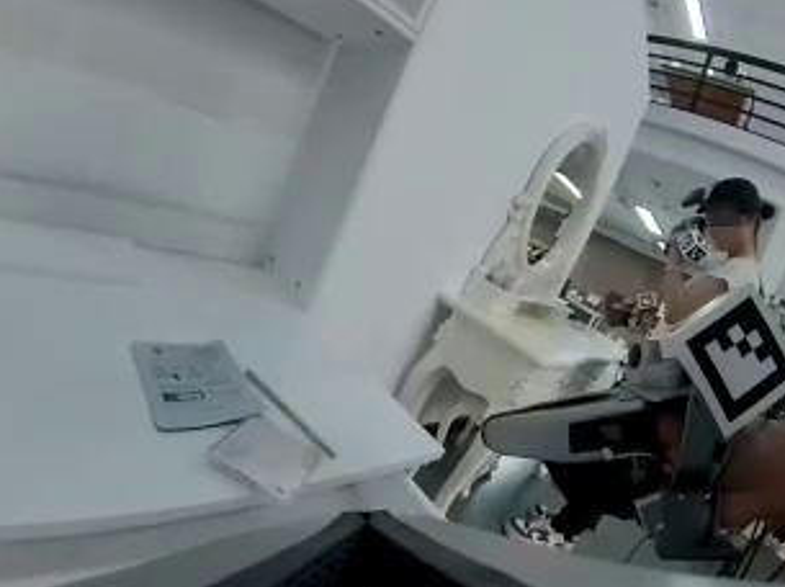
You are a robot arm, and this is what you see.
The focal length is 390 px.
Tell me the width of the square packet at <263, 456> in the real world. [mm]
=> 80
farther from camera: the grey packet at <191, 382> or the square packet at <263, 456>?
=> grey packet
